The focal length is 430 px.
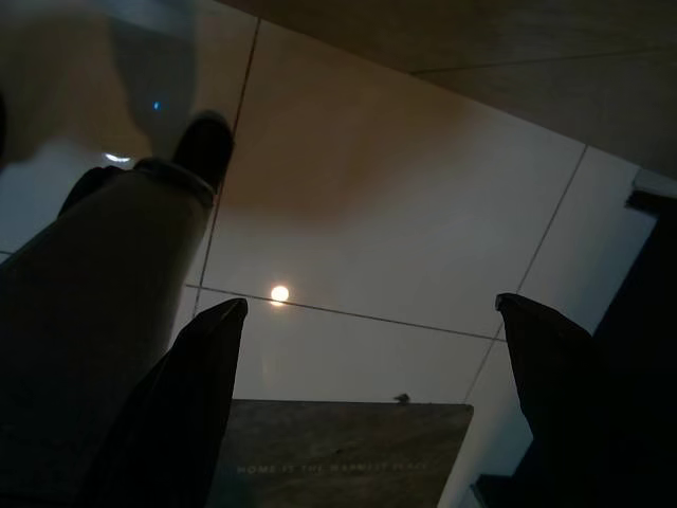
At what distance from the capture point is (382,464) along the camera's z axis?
2.812ft

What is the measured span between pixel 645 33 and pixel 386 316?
574 millimetres

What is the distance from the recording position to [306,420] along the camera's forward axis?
0.785 meters

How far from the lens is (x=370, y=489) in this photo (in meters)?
0.871

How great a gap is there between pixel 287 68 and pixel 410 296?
412mm

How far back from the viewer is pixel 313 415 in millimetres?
785

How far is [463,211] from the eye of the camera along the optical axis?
696mm

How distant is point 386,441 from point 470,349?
0.247m

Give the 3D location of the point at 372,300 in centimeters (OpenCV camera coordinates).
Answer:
(5.7, 8.9, 72.5)

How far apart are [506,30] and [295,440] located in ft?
2.441

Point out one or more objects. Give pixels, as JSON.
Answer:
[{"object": "tiled floor", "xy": [402, 212]}]

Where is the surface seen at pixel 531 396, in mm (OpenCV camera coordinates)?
(42, 33, 93)

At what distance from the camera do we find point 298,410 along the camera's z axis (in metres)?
0.774

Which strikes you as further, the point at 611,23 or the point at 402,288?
the point at 402,288

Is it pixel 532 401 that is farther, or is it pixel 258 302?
pixel 258 302

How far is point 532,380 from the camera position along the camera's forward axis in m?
0.093

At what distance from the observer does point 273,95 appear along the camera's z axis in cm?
56.9
